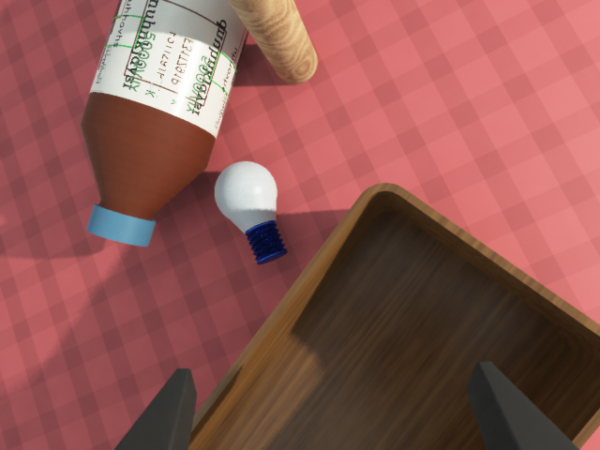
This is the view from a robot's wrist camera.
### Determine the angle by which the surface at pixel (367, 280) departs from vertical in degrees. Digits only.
90

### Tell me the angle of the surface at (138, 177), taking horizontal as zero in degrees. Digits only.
46

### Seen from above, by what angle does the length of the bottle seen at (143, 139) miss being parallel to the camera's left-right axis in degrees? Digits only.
72

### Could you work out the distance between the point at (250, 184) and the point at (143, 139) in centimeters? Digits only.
5

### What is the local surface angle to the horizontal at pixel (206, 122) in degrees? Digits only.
81

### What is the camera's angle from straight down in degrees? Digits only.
14

